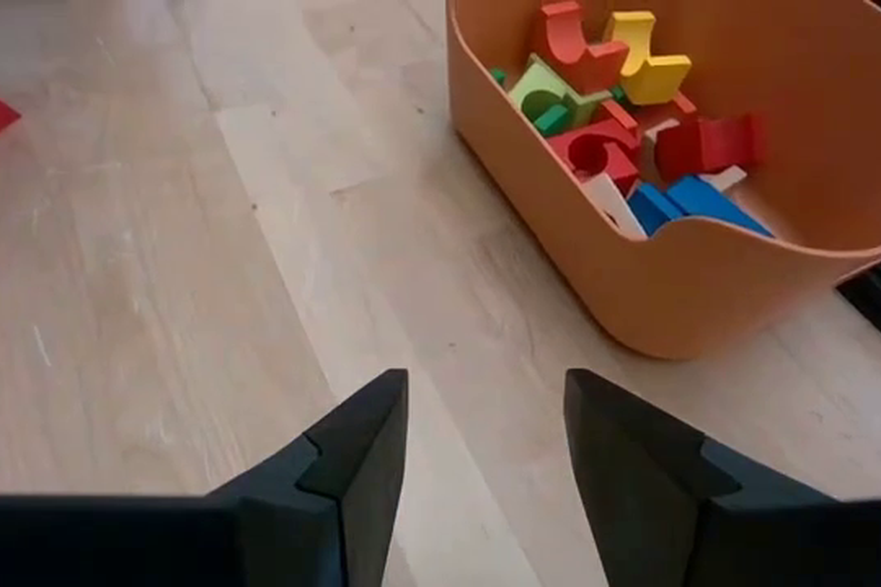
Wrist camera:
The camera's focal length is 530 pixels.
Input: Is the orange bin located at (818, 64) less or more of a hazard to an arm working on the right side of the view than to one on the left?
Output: More.
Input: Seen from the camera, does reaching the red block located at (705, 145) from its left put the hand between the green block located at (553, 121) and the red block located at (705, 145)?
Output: Yes.
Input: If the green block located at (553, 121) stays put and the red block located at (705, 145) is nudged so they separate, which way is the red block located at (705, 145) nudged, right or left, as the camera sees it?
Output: Right.
